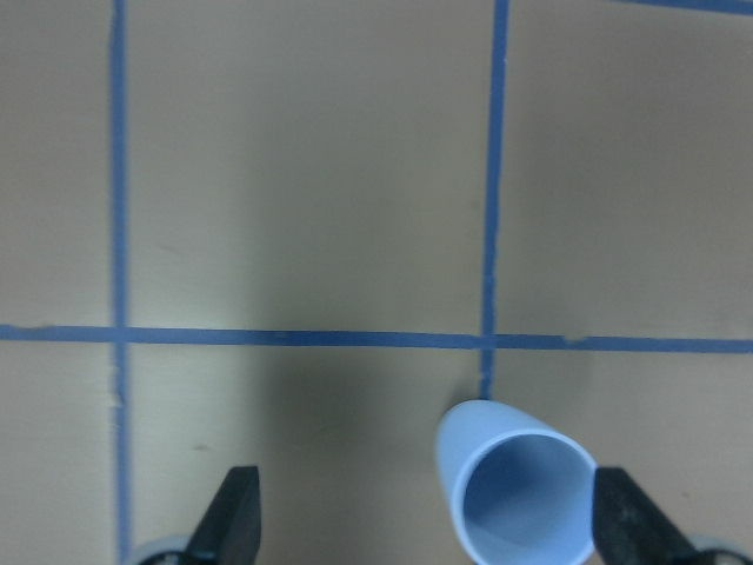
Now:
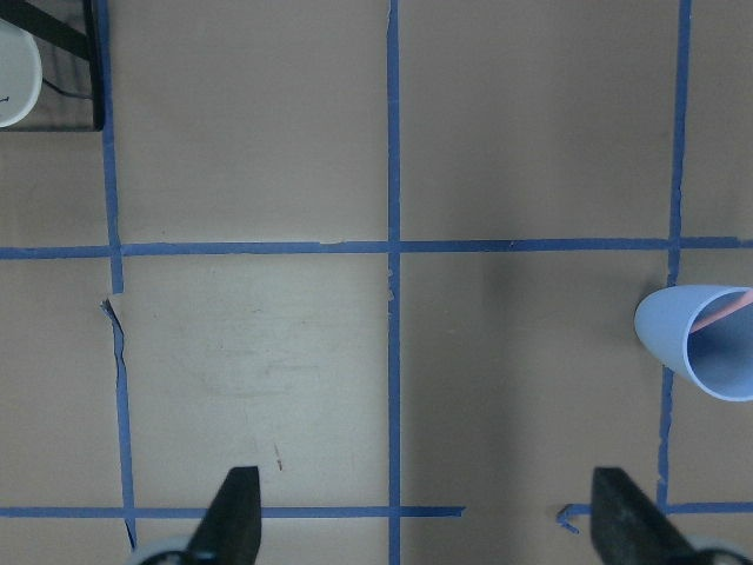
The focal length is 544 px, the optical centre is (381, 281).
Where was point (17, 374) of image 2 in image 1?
out of view
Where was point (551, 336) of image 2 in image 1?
[330, 456]
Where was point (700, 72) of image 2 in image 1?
[518, 132]
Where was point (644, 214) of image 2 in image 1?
[449, 304]
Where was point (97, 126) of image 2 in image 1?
out of view
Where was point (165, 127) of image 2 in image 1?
out of view
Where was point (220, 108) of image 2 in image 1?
out of view
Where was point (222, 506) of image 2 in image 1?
on the gripper
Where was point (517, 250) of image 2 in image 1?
[286, 344]
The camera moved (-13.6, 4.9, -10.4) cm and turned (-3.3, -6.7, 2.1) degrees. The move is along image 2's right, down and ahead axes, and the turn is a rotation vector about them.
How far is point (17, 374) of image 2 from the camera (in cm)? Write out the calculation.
In image 1: out of view, so can't triangulate
Depth ≈ 48.3 cm
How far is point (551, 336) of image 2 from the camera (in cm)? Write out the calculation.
In image 1: (330, 456)
Lens distortion: small
With the camera's turn undone = (330, 456) rotated by (3.3, 6.7, -2.1) degrees = (400, 422)
Shift in x = 400 - 551 = -151 px
Pixels from centre = 400 - 381 = 19 px
Depth = (focal length · move right - pixels from centre · move ahead) / shift = (544 · (-13.6) - 19 · (-10.4)) / (-151) = (-7398.4 - (-197.6)) / (-151) = -7200.8 / (-151) = 47.7 cm
